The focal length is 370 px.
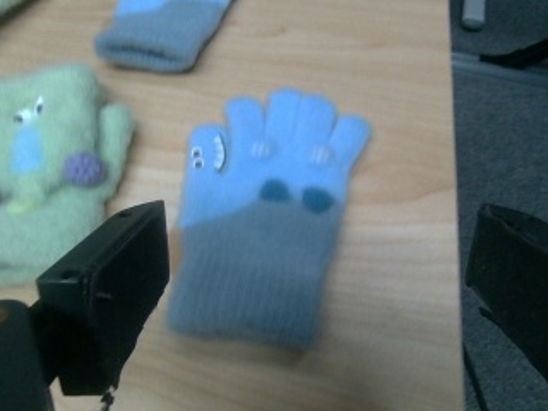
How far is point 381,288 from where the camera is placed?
0.155m

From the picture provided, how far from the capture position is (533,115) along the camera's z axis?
1.032 m

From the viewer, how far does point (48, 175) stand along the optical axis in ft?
0.526

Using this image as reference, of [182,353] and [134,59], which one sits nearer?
[182,353]

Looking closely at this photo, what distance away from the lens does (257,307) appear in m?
0.135

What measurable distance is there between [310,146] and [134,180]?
87 millimetres

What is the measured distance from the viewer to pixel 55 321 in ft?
0.206

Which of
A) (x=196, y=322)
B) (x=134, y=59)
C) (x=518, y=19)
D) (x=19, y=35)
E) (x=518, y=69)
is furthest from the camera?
(x=518, y=19)

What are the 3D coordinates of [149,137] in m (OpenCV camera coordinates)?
(-0.065, -0.035, 0.196)

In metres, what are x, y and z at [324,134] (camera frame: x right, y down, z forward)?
(0.025, -0.036, 0.186)

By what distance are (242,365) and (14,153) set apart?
0.437 feet

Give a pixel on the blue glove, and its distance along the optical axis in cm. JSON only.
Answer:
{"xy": [261, 213], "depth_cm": 15.8}

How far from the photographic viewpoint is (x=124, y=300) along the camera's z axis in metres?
0.072

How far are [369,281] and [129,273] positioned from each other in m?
0.109

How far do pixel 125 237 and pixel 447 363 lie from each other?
128mm

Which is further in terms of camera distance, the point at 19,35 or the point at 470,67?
the point at 470,67

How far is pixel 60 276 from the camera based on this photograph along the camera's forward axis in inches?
2.43

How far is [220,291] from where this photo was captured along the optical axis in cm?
13.9
